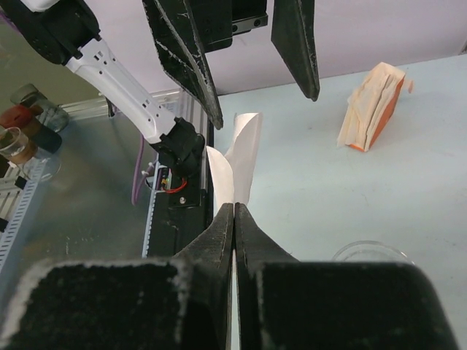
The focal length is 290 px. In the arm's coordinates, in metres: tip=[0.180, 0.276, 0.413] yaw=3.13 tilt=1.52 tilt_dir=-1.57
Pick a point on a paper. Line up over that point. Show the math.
Paper: at (232, 169)
Spot straight below the gripper: (275, 327)
Offset right in the picture ≈ 0.000 m
Offset up in the picture ≈ 0.024 m
Picture right, in the arm's axes = (cos(yaw), sin(yaw)) = (cos(3.13), sin(3.13)) = (-1.000, 0.012)
Picture up, in the arm's axes = (-sin(yaw), cos(yaw)) = (-0.012, -1.000)
Move = offset right · picture right + offset up · picture up = 0.000 · (-1.000, 0.012) + 0.024 · (-0.012, -1.000) = (0.000, -0.024) m
New position = tip + move = (0.180, 0.276) + (0.000, -0.024) = (0.180, 0.252) m
Length of the move = √(0.000² + (-0.024)²) = 0.024 m
Lined up before moving (within 0.02 m)? 0.024 ≥ 0.02, so no
